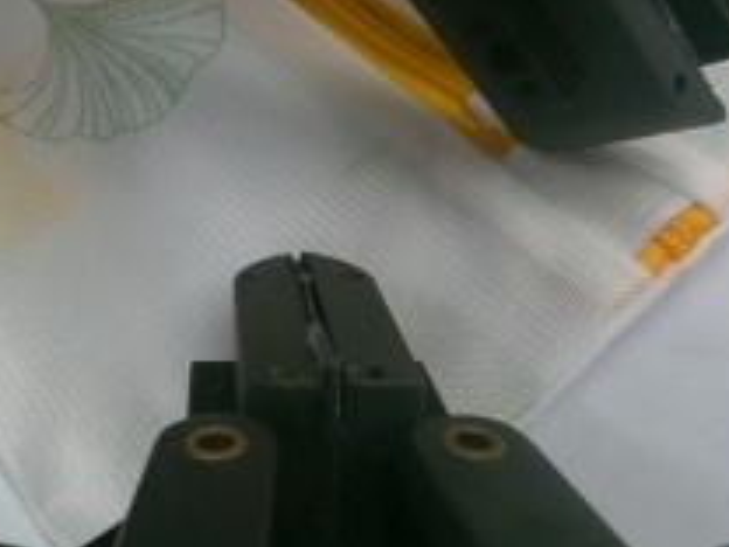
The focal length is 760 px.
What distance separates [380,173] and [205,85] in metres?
0.035

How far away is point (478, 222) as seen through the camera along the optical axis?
0.121 m

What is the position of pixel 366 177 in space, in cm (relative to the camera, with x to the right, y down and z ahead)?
(0.0, -1.6, 12.5)

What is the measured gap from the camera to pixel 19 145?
12.9 centimetres

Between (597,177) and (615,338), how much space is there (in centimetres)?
2.5

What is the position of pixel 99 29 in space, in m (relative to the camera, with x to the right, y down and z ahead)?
(-0.050, -0.046, 0.137)

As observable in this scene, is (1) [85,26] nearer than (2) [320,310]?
No

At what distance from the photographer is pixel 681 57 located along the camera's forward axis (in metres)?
0.100

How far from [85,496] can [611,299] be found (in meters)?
0.082

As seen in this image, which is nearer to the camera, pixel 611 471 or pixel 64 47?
pixel 611 471

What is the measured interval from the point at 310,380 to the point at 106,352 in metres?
0.059

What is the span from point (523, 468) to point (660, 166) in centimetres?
7.5

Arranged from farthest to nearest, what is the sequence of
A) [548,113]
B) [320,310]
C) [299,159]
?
[299,159] → [548,113] → [320,310]

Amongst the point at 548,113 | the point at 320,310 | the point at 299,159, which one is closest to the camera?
the point at 320,310

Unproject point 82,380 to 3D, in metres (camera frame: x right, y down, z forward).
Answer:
(-0.045, 0.017, 0.115)

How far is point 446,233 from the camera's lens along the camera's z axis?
121 mm

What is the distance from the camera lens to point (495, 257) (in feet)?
0.390

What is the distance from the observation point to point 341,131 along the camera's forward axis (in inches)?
5.03

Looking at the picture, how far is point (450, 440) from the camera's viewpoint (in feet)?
0.220

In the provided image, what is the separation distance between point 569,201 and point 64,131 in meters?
0.085

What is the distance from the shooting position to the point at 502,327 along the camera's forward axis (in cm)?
11.5

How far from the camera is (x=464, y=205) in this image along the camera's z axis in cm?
12.2

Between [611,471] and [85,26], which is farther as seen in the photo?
[85,26]
